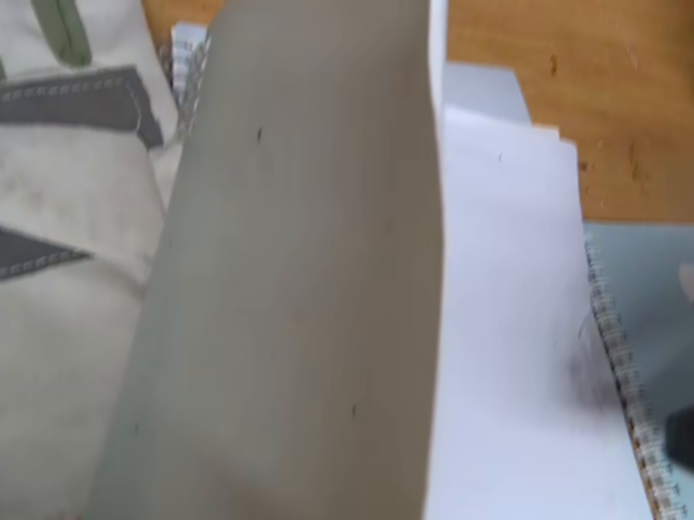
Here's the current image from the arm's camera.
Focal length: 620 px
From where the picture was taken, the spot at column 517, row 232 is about 12.0 inches away.
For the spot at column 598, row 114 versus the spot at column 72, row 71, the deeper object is the spot at column 598, row 114.
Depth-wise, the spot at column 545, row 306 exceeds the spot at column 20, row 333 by 2.3 inches.
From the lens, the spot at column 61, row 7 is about 11.8 inches away.
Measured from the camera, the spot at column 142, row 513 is 7.0 inches away.
